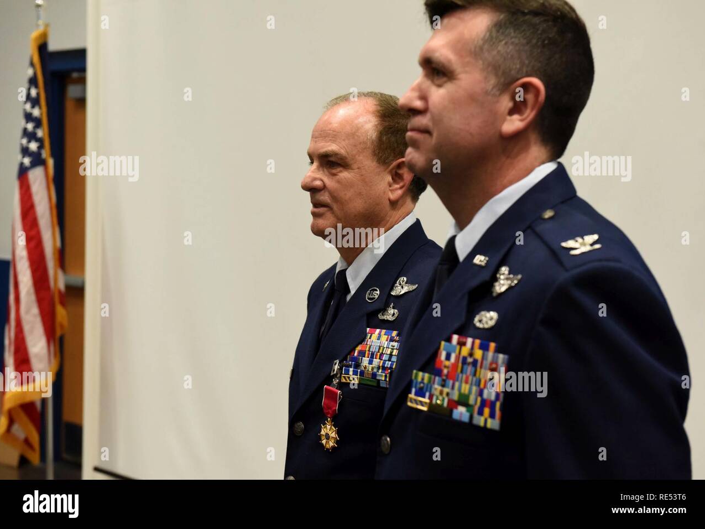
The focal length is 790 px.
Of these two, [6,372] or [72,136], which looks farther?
[72,136]

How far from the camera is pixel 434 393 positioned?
44.0 inches

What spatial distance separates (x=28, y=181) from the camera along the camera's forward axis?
348 cm

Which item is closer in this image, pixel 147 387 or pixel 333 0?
pixel 333 0

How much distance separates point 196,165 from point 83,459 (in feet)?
5.28

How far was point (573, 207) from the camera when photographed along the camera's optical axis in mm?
1122

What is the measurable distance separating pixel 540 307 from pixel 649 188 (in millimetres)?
1230

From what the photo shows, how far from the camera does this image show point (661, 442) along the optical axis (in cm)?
96

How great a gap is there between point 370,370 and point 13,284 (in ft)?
8.34

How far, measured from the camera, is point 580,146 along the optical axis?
215 centimetres

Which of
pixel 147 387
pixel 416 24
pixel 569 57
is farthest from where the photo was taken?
pixel 147 387

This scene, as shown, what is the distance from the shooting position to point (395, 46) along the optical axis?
254 centimetres

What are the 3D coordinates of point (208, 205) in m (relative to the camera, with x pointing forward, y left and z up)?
(3.16, 0.57, 0.23)

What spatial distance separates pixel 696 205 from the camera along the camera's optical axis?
2.01 meters

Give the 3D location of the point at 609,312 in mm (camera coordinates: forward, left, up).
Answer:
(964, -312, -59)

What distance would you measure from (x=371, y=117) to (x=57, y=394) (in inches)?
135

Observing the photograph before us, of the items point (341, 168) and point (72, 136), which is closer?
point (341, 168)

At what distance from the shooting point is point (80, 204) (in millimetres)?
4441

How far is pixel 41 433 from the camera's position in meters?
4.52

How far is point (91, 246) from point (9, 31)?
5.42ft

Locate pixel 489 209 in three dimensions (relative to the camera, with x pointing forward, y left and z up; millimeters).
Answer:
(1154, -200, 79)

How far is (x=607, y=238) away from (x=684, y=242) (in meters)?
1.11

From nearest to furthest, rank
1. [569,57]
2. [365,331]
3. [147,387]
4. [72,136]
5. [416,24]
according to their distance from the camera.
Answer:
[569,57], [365,331], [416,24], [147,387], [72,136]
